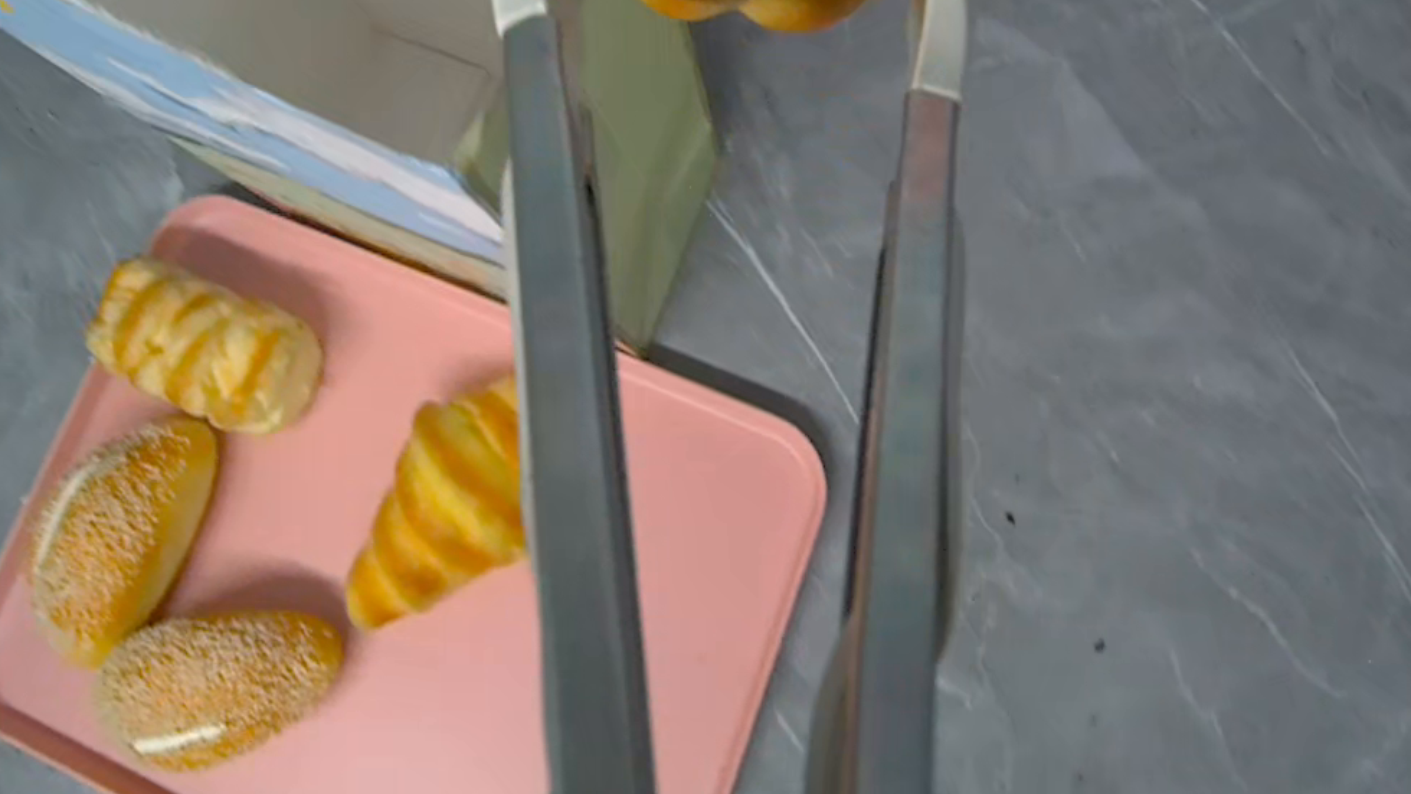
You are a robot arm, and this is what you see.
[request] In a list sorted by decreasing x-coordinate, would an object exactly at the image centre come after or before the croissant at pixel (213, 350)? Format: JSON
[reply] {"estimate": "before"}
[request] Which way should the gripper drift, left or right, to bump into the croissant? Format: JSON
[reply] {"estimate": "left"}
